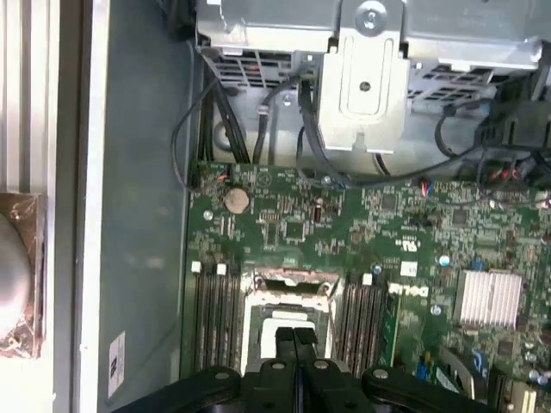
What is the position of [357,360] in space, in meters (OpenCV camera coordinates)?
(0.071, 0.126, 0.288)

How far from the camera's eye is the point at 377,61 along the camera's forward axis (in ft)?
0.620

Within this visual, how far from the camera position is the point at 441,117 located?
10.56 inches

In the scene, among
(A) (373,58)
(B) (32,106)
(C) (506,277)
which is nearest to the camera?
(A) (373,58)

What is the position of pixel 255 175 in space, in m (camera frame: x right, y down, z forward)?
(-0.015, -0.029, 0.281)

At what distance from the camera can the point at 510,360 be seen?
11.22 inches

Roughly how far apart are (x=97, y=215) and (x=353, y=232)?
0.655ft

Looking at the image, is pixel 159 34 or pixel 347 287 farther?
pixel 347 287

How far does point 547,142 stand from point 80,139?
24.3 cm

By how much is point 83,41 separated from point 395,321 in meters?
0.252

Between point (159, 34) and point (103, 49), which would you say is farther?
point (159, 34)

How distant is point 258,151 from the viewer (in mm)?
290

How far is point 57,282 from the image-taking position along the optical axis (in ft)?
0.447

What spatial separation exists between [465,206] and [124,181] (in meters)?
0.253

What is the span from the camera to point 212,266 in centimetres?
27.3

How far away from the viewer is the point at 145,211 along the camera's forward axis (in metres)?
0.205

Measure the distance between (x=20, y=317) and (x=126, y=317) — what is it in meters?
0.204

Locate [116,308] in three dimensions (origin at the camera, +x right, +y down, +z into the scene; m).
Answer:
(-0.082, 0.051, 0.177)

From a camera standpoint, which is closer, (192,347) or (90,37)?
(90,37)

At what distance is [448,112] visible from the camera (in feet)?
0.926

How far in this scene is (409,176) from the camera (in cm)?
26.6

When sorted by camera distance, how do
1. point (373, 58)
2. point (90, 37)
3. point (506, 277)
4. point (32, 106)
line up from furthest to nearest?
point (32, 106) > point (506, 277) > point (373, 58) > point (90, 37)

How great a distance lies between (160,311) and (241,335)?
8.0 centimetres
